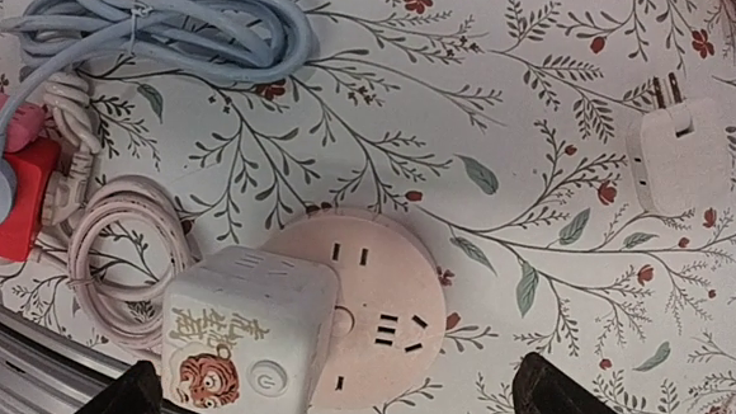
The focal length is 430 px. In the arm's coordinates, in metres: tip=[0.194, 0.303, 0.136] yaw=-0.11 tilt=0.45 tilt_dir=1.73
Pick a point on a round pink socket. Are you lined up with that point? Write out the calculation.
Round pink socket: at (390, 311)
Going straight down, the gripper lands at: (362, 282)
Gap right in the image: about 0.012 m
Gap up in the image: about -0.014 m
Image right, in the arm's axes = (cos(yaw), sin(yaw)) = (cos(-0.11), sin(-0.11)) = (0.994, -0.110)
Image up, in the arm's axes = (-sin(yaw), cos(yaw)) = (0.110, 0.994)
Move = gap right * image right + gap up * image up = 0.012 * (0.994, -0.110) + (-0.014) * (0.110, 0.994) = (0.010, -0.015) m
New position = tip + move = (0.194, 0.303) + (0.010, -0.015) = (0.204, 0.288) m
Distance to move = sqrt(0.010^2 + (-0.015)^2) = 0.018 m
Lined up (within 0.02 m)? 0.018 < 0.02, so yes
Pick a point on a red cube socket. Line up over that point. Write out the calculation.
Red cube socket: at (9, 241)
Going straight down, the gripper lands at: (362, 282)
Gap right in the image: about -0.188 m
Gap up in the image: about 0.015 m
Image right, in the arm's axes = (cos(yaw), sin(yaw)) = (cos(-0.11), sin(-0.11)) = (0.994, -0.110)
Image up, in the arm's axes = (-sin(yaw), cos(yaw)) = (0.110, 0.994)
Move = gap right * image right + gap up * image up = -0.188 * (0.994, -0.110) + 0.015 * (0.110, 0.994) = (-0.185, 0.036) m
New position = tip + move = (0.194, 0.303) + (-0.185, 0.036) = (0.009, 0.339) m
Distance to move = sqrt((-0.185)^2 + 0.036^2) = 0.188 m
Lined up before moving (within 0.02 m)? 0.188 >= 0.02, so no
